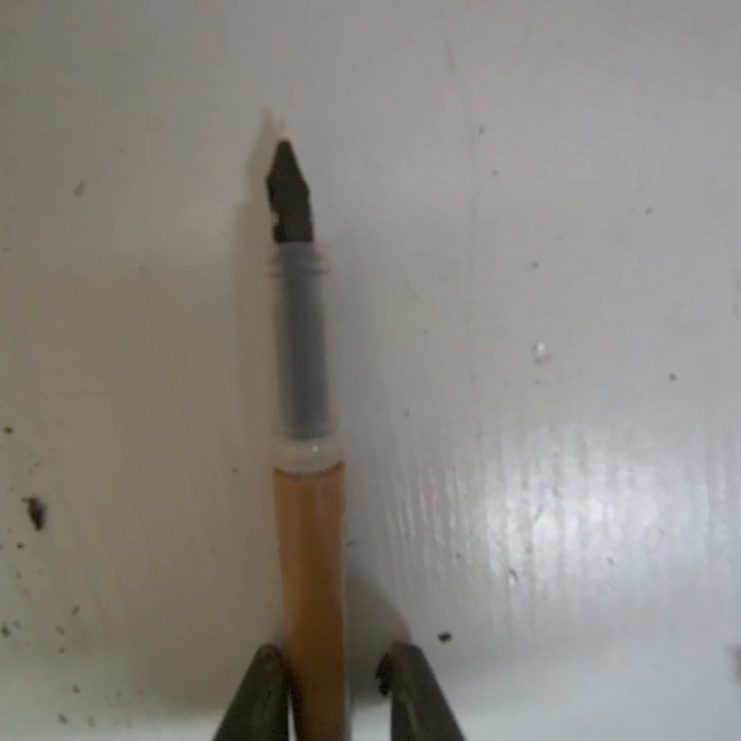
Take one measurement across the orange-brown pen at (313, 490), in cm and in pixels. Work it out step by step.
Actual span ≈ 1.2 cm
Edge pixels: (274, 491), (344, 490)
Span in pixels = √((344 − 274)² + (491 − 490)²) = 70 px
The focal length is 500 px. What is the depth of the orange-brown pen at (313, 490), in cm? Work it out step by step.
Distance from the camera = focal length × actual span / span in pixels = 500 × 1.2 / 70 = 8.6 cm
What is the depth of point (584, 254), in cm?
7.7
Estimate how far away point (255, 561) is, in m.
0.093
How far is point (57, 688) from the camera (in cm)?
9.9
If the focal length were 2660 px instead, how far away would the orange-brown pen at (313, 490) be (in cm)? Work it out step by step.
Distance from the camera = focal length × actual span / span in pixels = 2660 × 1.2 / 70 = 45.6 cm
